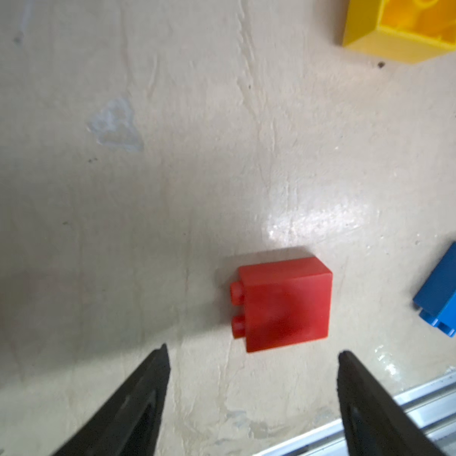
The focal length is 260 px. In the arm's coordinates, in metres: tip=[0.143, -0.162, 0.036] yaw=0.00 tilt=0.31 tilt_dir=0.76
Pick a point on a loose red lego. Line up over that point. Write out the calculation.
Loose red lego: at (282, 304)
Going straight down, the gripper lands at: (242, 337)
Error right in the image ~ 0.017 m
Error up in the image ~ 0.014 m
Image right, in the arm's axes = (cos(yaw), sin(yaw)) = (cos(0.00), sin(0.00)) = (1.000, 0.000)
Image up, in the arm's axes = (-sin(yaw), cos(yaw)) = (0.000, 1.000)
Move = error right * image right + error up * image up = 0.017 * (1.000, 0.000) + 0.014 * (0.000, 1.000) = (0.017, 0.014) m
Target = tip + move = (0.143, -0.162) + (0.017, 0.014) = (0.160, -0.148) m
Distance to move = sqrt(0.017**2 + 0.014**2) = 0.022 m
Already lined up (within 0.02 m)? 0.022 >= 0.02, so no
